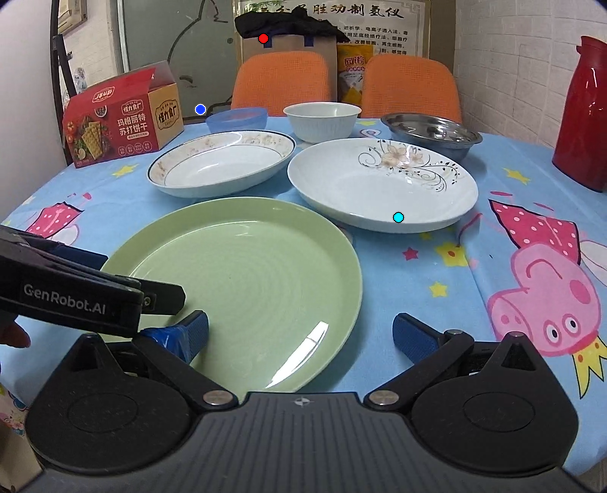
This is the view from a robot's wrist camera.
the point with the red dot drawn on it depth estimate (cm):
98.9
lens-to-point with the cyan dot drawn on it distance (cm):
23.7
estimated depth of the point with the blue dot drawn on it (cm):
144.7
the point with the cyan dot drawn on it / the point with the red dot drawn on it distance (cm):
119.1
